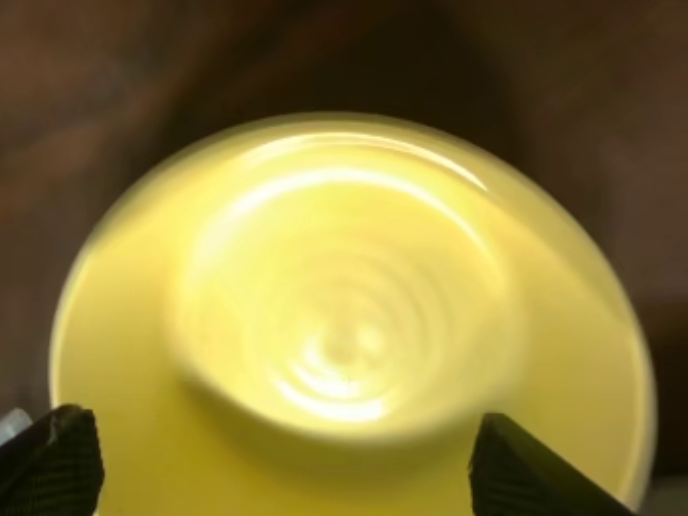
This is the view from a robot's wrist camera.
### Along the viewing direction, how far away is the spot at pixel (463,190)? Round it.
0.16 m

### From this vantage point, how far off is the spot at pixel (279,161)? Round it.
0.16 m

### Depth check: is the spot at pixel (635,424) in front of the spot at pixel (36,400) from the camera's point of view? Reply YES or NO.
YES

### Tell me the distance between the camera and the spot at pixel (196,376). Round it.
0.17 m

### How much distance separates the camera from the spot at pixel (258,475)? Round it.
0.18 m

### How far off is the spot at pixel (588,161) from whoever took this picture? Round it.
0.16 m

